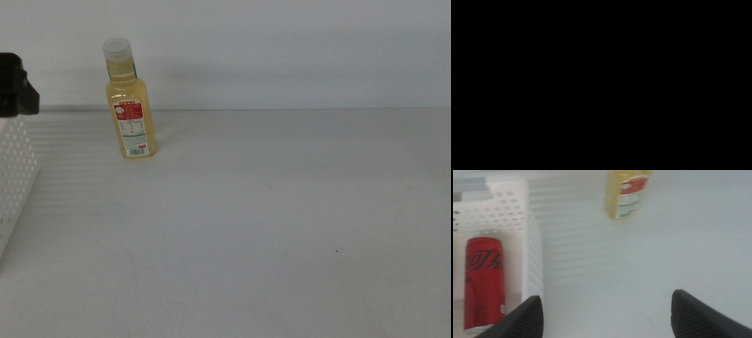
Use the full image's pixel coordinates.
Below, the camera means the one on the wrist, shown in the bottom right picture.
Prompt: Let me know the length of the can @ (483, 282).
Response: ~5.2 in.

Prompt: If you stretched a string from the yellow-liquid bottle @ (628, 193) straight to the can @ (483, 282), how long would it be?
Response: ~10.1 in.

